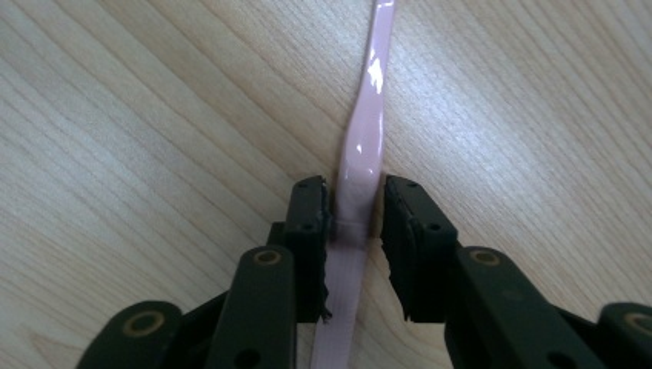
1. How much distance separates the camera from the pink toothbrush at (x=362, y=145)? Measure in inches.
Roughly 4 inches from the viewpoint.
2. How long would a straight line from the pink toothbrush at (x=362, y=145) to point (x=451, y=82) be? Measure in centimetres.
Roughly 4 centimetres.
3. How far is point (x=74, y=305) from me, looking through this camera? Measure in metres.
About 0.12 metres from the camera.
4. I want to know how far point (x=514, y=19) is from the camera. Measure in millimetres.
It's about 99 millimetres away.
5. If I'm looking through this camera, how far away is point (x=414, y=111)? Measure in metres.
It's 0.11 metres away.
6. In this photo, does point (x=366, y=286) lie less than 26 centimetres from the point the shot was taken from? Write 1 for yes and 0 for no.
1
